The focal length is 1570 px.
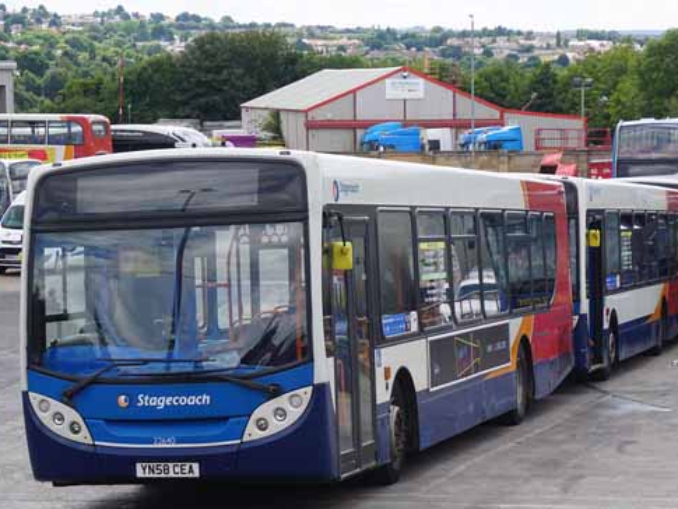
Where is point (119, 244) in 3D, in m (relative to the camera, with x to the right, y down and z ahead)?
(-1.56, -0.07, 11.18)

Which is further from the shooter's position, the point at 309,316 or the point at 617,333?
the point at 617,333

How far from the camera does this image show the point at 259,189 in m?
11.1

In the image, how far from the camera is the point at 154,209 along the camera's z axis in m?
11.2

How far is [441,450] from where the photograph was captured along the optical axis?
15.2 meters

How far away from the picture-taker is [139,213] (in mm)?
11178

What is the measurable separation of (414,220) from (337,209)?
2.03 m

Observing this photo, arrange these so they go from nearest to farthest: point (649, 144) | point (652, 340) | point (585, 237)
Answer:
point (585, 237), point (652, 340), point (649, 144)

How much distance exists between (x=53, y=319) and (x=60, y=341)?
0.17 meters

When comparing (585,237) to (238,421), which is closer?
(238,421)

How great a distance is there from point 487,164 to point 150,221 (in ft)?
216

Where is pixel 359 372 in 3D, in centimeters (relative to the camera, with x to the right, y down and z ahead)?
(16, 89, 1186)

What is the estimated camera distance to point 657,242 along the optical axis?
25506 millimetres

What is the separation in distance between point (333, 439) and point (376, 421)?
1.12m

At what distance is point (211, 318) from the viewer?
11.0 m

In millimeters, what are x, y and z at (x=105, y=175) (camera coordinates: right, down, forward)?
(-1676, -567, 11328)

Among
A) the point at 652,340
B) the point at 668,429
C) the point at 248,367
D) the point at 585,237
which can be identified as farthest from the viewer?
the point at 652,340

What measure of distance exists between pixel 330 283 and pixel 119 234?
1.54m

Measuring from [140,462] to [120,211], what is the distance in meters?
1.78

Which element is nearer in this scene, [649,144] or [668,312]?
[668,312]

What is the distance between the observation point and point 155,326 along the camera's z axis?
11.0 metres

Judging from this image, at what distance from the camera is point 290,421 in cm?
1093

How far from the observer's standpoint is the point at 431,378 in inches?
540
